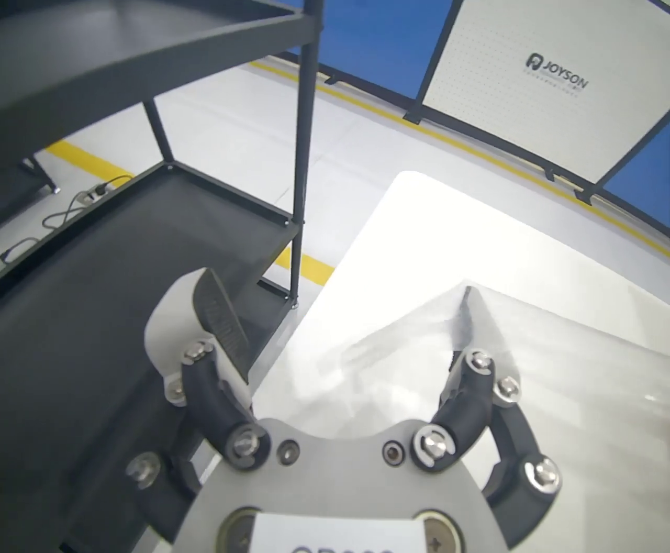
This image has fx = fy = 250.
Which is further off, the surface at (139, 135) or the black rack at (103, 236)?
Farther: the surface at (139, 135)
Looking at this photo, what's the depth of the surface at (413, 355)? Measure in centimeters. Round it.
The surface at (413, 355) sits about 19 cm away.
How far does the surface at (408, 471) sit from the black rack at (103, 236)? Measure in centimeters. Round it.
65 cm
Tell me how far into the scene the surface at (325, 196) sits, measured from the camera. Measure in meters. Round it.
Approximately 1.27 m.
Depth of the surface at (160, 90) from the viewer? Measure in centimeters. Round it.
Close to 16 cm.
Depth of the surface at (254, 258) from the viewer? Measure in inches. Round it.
It's about 20 in away.
